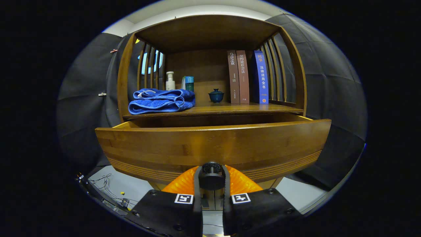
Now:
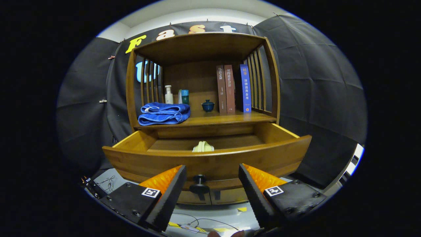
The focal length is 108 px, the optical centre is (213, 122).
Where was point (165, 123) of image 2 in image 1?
[162, 111]
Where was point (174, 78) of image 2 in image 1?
[178, 67]
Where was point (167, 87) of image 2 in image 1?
[168, 73]
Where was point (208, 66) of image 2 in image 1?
[217, 55]
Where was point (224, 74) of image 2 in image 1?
[236, 59]
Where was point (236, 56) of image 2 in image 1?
[248, 45]
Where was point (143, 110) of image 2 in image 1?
[136, 96]
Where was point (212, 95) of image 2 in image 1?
[222, 84]
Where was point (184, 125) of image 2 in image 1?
[186, 113]
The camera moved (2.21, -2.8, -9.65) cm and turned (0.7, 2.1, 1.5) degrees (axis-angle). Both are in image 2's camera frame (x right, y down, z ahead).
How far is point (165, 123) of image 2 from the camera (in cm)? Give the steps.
In image 1: (162, 111)
Lens distortion: too large to triangulate
Depth by eye ≈ 34.0 cm
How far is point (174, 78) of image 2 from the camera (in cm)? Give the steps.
In image 1: (178, 67)
Lens distortion: too large to triangulate
Depth by eye ≈ 60.2 cm
